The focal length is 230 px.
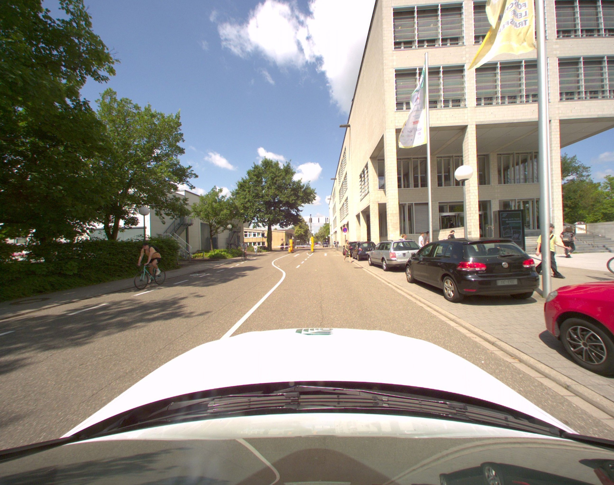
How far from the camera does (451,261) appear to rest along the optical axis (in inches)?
213

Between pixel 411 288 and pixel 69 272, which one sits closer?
pixel 411 288

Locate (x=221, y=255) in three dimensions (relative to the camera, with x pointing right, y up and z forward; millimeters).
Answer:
(-9906, -1543, 25212)

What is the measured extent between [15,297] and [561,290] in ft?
44.4

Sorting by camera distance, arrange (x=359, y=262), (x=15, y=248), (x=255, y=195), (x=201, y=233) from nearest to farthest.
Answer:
(x=15, y=248) < (x=359, y=262) < (x=201, y=233) < (x=255, y=195)

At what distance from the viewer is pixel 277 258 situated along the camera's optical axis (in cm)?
2353

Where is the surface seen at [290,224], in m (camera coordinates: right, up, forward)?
(-4.54, 3.61, 50.83)

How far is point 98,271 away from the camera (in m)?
10.4

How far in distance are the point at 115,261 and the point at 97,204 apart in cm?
305

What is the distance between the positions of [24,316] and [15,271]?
11.1 feet

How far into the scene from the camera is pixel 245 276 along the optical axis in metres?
10.9

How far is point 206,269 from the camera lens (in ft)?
50.5

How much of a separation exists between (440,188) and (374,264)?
11.9m

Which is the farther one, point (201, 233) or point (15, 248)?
point (201, 233)

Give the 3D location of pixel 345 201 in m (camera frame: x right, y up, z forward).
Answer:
(6.24, 7.00, 41.25)

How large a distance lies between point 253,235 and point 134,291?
191ft

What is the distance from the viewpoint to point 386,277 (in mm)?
9385

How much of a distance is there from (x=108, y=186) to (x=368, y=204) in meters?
19.0

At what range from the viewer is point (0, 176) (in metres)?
8.80

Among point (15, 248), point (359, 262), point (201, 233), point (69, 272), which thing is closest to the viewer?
point (15, 248)

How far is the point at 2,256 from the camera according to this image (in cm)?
721

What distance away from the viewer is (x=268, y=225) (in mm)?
46763

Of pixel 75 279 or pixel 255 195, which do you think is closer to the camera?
pixel 75 279
